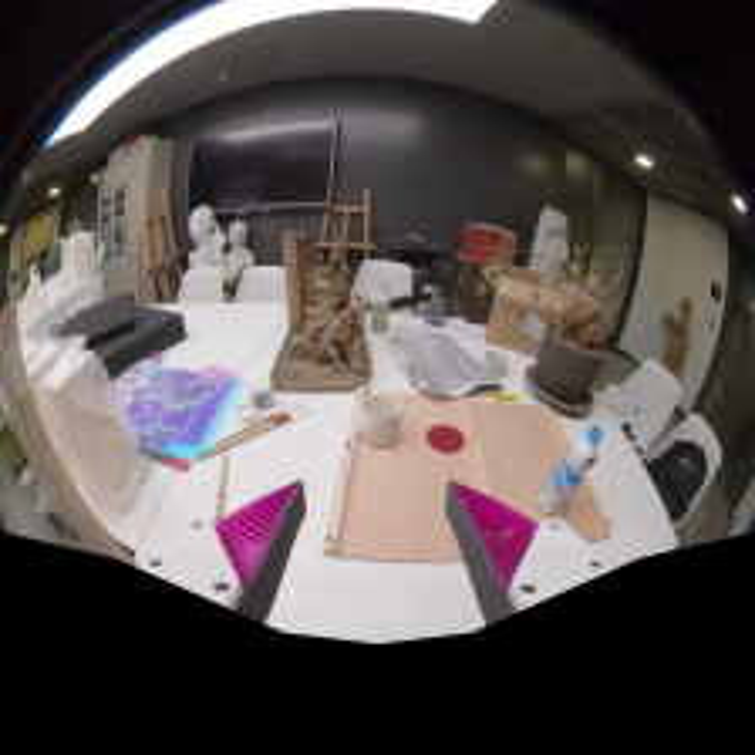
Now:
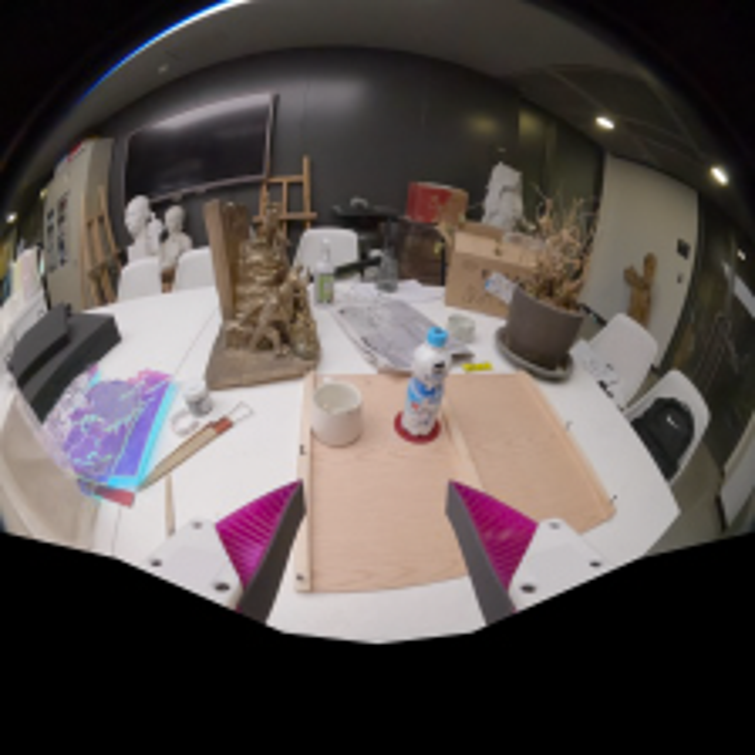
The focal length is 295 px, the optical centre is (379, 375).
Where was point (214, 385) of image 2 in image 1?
[277, 386]
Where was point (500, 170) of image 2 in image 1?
[547, 213]
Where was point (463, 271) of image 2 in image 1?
[503, 312]
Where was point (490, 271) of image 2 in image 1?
[527, 313]
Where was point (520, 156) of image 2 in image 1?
[568, 197]
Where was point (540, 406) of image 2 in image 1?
[556, 435]
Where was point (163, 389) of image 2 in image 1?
[230, 383]
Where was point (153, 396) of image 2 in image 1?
[220, 387]
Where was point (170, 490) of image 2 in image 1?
[227, 463]
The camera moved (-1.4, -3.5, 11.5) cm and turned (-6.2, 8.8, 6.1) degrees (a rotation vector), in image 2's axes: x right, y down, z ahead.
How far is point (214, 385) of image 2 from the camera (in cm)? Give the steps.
In image 1: (277, 386)
Lens distortion: too large to triangulate
Depth by eye ≈ 56.8 cm
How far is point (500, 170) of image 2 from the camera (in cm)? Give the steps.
In image 1: (547, 213)
Lens distortion: too large to triangulate
Depth by eye ≈ 175.5 cm
